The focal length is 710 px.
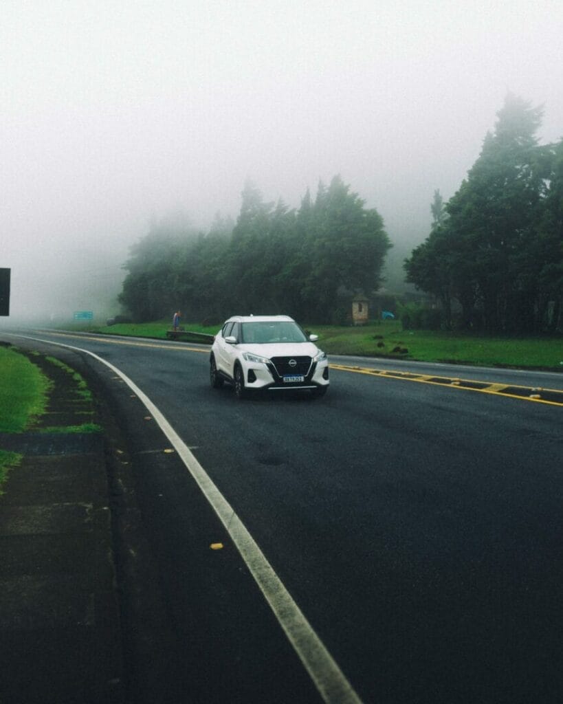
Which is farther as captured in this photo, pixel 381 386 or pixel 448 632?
pixel 381 386

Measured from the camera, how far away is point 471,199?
49.3m

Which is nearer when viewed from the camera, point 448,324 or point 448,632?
point 448,632

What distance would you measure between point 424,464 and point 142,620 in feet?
14.9

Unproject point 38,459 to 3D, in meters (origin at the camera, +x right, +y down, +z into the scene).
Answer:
(-2.67, 1.18, 7.77)

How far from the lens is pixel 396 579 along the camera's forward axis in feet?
14.6

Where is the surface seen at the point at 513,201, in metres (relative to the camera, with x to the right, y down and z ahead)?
(15.47, -10.03, 47.28)

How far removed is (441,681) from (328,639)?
63 cm

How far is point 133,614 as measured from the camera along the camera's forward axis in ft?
12.8

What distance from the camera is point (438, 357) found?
2945cm

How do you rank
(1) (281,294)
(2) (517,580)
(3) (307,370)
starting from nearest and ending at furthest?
(2) (517,580), (3) (307,370), (1) (281,294)

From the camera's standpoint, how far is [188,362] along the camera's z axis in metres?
24.9

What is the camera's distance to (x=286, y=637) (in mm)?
3623

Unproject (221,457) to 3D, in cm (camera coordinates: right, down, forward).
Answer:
(-71, 123, 828)

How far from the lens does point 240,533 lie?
538cm

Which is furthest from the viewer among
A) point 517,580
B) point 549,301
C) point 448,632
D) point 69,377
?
point 549,301

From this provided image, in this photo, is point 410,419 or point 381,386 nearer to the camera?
point 410,419

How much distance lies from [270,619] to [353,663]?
62cm

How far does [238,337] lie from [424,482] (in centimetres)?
900

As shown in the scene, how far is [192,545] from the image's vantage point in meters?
5.09

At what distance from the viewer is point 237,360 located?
14.5 m

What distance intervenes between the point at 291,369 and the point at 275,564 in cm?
944

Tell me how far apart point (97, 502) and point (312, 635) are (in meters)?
2.96
